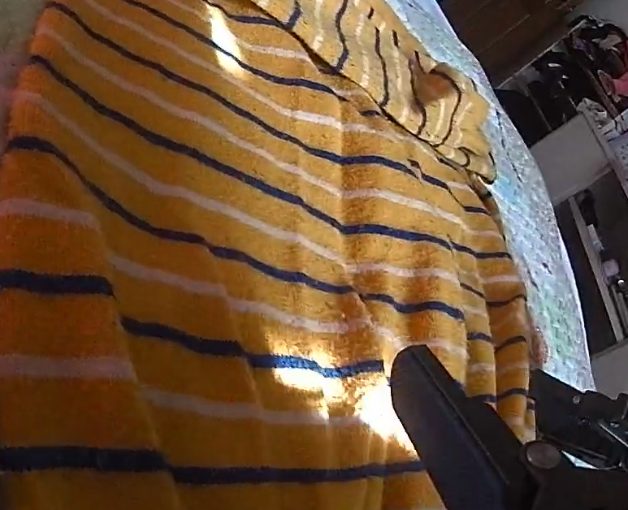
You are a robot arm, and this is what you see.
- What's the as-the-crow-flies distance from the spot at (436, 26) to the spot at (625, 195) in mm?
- Around 1373 mm.
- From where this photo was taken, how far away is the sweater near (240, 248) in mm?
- It's about 188 mm away.
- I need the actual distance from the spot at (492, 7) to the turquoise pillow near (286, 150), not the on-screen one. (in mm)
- No turquoise pillow in view, so I can't say.
